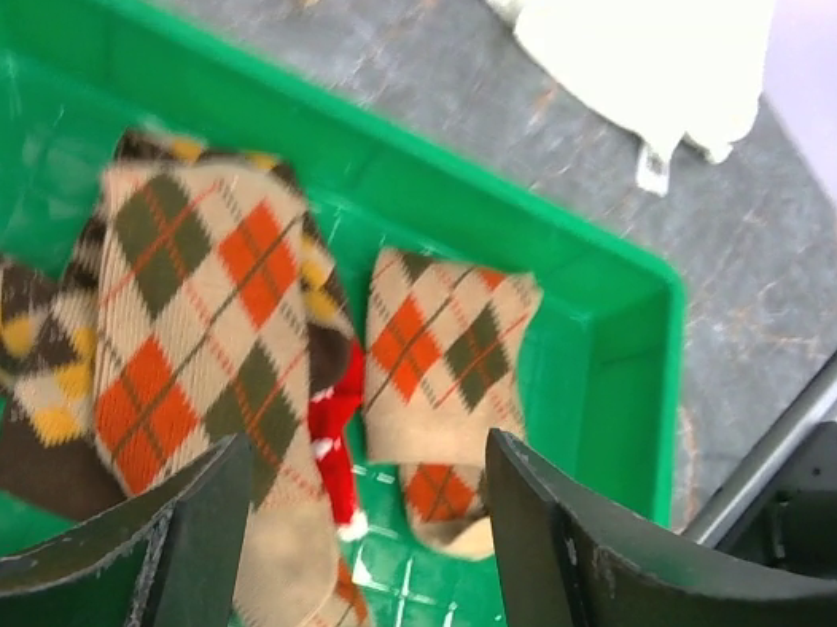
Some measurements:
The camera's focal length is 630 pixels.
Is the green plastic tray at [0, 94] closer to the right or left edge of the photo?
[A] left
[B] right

[A]

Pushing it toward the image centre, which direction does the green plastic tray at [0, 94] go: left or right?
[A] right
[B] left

[A]

